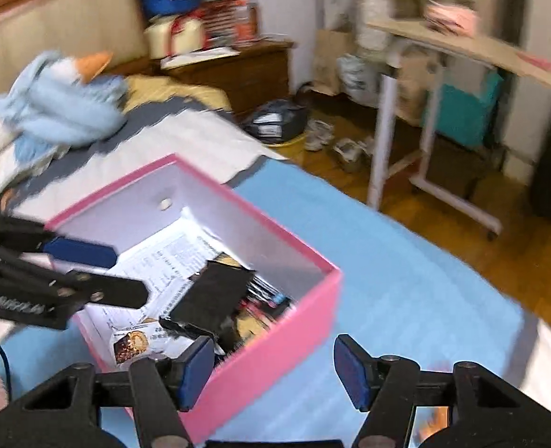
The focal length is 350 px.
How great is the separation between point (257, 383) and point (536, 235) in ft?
4.207

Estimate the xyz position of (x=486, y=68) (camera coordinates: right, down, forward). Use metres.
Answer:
(0.927, -0.720, 1.241)

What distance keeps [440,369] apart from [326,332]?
134mm

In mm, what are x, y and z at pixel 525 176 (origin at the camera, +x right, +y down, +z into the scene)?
(1121, -248, 1278)

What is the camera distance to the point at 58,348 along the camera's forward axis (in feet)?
1.185

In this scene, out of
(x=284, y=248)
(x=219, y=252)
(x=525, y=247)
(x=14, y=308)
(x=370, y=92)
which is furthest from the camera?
(x=370, y=92)

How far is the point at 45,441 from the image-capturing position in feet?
0.146

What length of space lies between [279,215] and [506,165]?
1.355 meters

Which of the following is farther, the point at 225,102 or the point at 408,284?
the point at 225,102

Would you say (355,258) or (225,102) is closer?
(355,258)

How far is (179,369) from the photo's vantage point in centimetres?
9.4

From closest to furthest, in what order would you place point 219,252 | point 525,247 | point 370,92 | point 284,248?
1. point 284,248
2. point 219,252
3. point 525,247
4. point 370,92

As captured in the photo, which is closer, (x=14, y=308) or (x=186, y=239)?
(x=14, y=308)

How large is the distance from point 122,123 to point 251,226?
610mm

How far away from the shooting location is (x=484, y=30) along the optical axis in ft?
3.828

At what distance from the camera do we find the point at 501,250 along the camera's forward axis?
102.2 centimetres

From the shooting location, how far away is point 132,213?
45.3cm

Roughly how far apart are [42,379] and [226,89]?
38.90 inches

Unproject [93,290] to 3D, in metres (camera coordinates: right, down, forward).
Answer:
(-0.103, 0.035, 0.177)

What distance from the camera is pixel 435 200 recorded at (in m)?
1.219

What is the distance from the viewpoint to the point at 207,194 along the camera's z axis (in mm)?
433

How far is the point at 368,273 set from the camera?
1.401 ft

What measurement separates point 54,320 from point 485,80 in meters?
1.691
